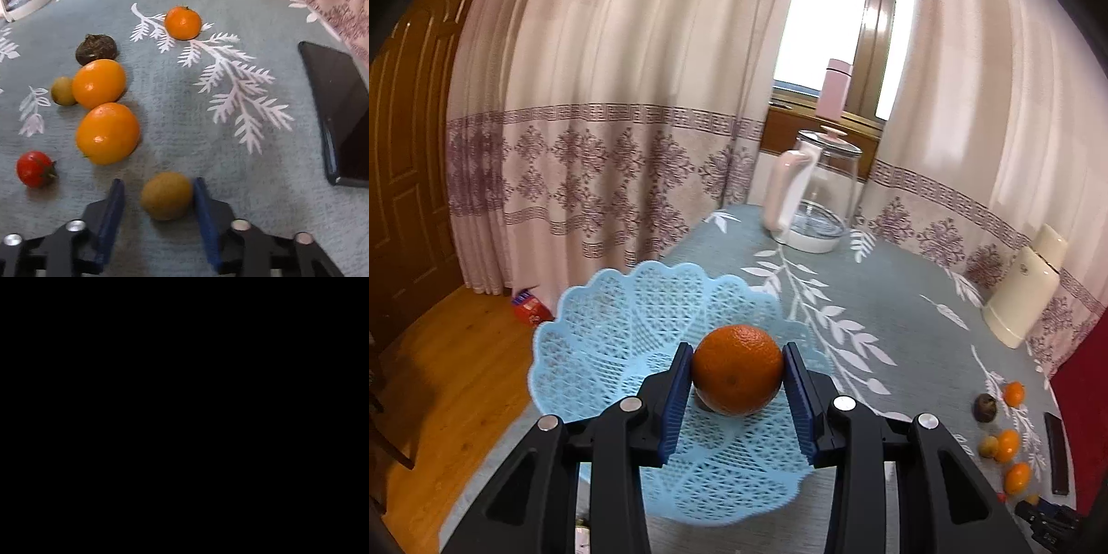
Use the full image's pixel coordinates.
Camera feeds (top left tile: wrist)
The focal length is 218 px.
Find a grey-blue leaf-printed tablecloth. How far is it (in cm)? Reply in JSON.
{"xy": [249, 213], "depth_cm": 11.0}
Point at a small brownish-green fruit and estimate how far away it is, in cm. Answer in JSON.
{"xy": [166, 195], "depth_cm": 10.6}
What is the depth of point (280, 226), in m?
0.101
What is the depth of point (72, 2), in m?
0.362
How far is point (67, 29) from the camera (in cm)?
28.1
